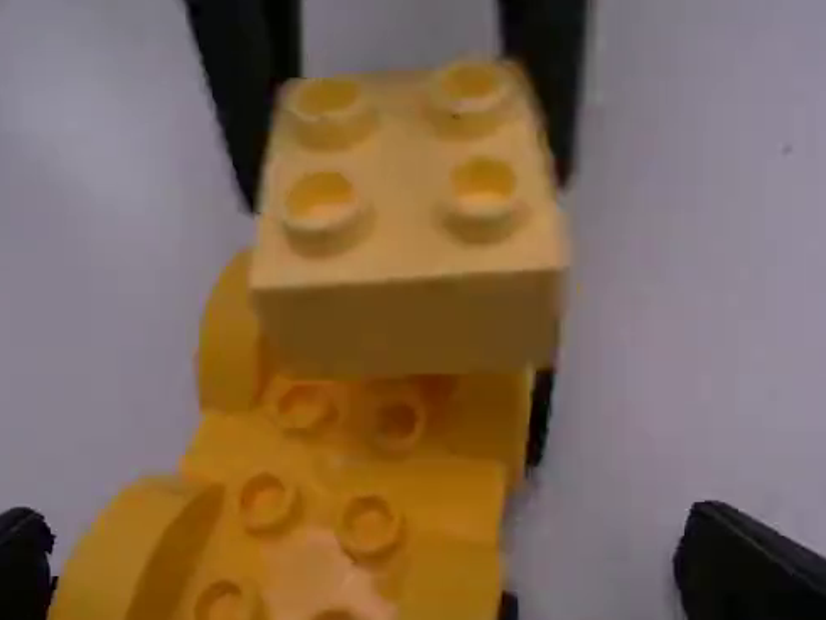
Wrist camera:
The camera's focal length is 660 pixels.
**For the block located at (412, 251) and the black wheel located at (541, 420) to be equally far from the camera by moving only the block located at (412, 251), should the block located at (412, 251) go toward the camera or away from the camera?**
away from the camera

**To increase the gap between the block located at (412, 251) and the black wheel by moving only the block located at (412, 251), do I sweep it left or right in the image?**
left

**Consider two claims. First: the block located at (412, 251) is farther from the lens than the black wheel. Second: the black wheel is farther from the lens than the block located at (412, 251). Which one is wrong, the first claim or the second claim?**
the first claim

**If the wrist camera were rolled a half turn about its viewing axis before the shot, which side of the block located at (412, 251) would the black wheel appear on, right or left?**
left

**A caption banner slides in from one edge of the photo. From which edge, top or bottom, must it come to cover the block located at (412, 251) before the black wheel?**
top

